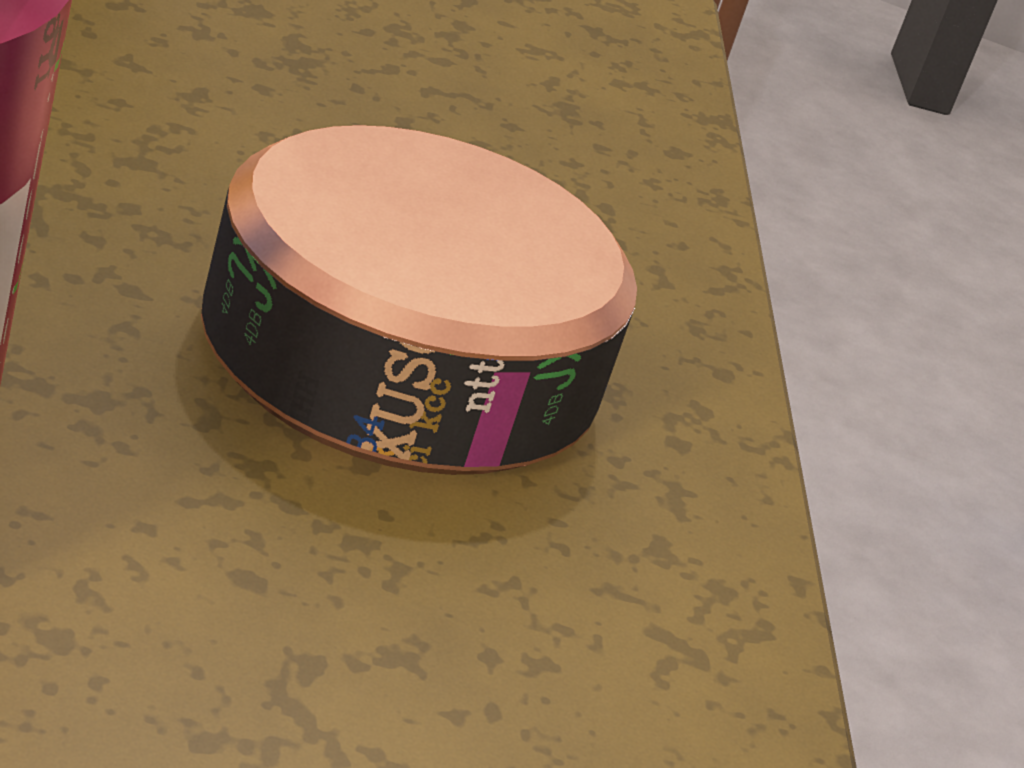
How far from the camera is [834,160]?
103.54 inches

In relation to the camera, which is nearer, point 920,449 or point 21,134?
point 21,134

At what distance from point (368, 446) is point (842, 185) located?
7.219 ft

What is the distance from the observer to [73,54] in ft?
1.788

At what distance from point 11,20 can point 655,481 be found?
191 millimetres

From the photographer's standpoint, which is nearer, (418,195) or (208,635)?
(208,635)

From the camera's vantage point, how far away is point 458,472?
1.425ft

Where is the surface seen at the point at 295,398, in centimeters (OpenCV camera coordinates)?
(-4.1, 0.3, 42.7)

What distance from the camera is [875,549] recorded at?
6.373ft

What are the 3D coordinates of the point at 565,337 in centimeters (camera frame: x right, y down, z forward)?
(1.0, -0.9, 42.7)

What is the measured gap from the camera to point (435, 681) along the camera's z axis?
383 millimetres

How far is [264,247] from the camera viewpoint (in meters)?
0.425

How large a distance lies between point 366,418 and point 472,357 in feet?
0.079

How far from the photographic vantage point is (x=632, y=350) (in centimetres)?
49.8

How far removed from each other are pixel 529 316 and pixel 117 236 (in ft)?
0.342

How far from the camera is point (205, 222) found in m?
0.494

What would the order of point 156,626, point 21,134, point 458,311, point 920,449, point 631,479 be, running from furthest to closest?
1. point 920,449
2. point 631,479
3. point 458,311
4. point 156,626
5. point 21,134
